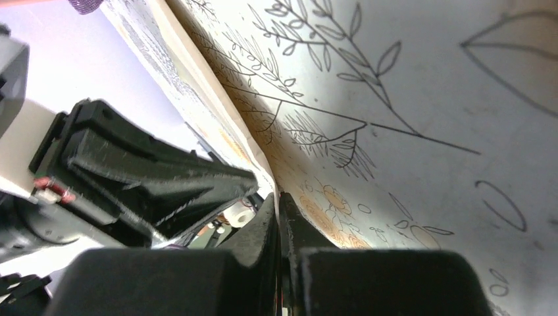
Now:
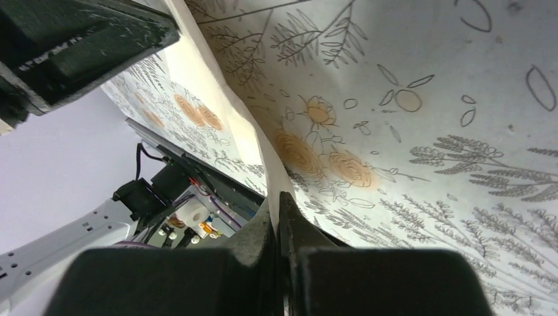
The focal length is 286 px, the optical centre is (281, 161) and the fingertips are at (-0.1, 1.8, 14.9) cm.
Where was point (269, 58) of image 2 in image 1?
[284, 136]
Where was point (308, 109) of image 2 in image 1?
[325, 192]
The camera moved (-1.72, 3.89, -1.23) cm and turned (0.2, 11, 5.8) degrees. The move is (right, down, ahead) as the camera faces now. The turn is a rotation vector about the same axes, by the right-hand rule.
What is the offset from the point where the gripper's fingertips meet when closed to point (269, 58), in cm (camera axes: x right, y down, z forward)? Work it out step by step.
In image 1: (284, 136)
Lens distortion: small
Corrected for the turn = (284, 136) rotated by (-0.2, -11, -5.8) degrees = (226, 139)
Disparity in y = 139 - 58 = 81 px
Pixels from centre = 139 - 161 = -22 px
Depth = (focal length * move down - pixels from centre * move ahead) / disparity = (286 * 3.89 - (-22) * (-1.23)) / 81 = (1112.54 - 27.06) / 81 = 1085.48 / 81 = 13.4 cm
Right of the camera = (x - centre x) * depth / focal length = (269 - 281) * 13.4 / 286 = -0.6 cm
Down from the camera = (y - centre y) * depth / focal length = (58 - 161) * 13.4 / 286 = -4.8 cm
Offset = (right, down, depth) - fingertips = (-0.6, -4.8, 13.4) - (-0.1, 1.8, 14.9) = (-0.5, -6.6, -1.5) cm
Between the fingers? no
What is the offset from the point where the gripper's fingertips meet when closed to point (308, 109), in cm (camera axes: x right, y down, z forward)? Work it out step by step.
In image 1: (325, 192)
Lens distortion: small
Corrected for the turn = (325, 192) rotated by (-0.2, -11, -5.8) degrees = (273, 191)
Disparity in y = 191 - 109 = 82 px
Pixels from centre = 191 - 161 = 30 px
Depth = (focal length * move down - pixels from centre * move ahead) / disparity = (286 * 3.89 - 30 * (-1.23)) / 82 = (1112.54 - (-36.9)) / 82 = 1149.44 / 82 = 14.0 cm
Right of the camera = (x - centre x) * depth / focal length = (308 - 281) * 14.0 / 286 = 1.3 cm
Down from the camera = (y - centre y) * depth / focal length = (109 - 161) * 14.0 / 286 = -2.5 cm
Offset = (right, down, depth) - fingertips = (1.3, -2.5, 14.0) - (-0.1, 1.8, 14.9) = (1.4, -4.3, -0.9) cm
Between the fingers? no
